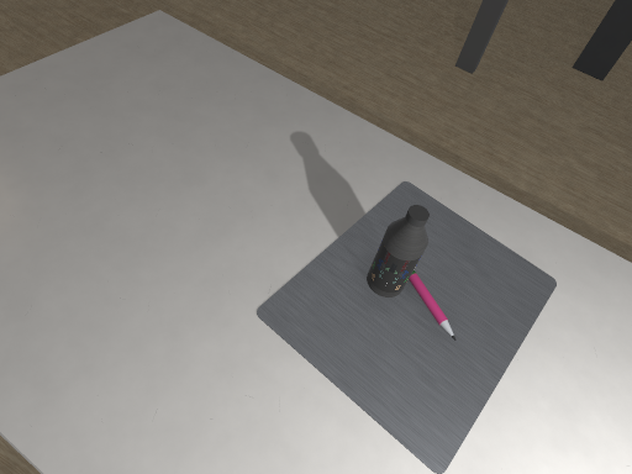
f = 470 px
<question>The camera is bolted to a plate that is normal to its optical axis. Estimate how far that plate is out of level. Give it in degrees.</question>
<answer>approx. 39°</answer>
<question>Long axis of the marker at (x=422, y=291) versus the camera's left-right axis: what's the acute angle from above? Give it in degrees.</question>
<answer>approx. 64°</answer>
